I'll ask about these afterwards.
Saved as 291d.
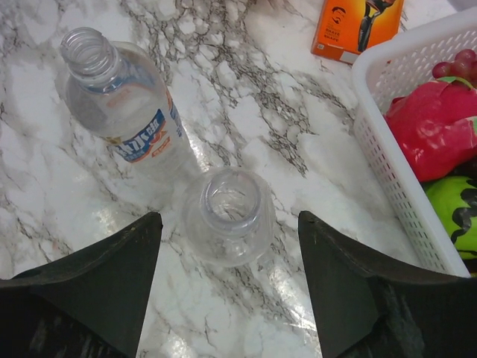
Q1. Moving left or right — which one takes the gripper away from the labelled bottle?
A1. Right.

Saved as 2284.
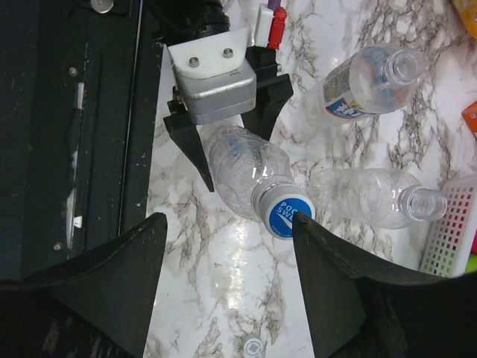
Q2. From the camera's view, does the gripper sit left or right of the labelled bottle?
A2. Left.

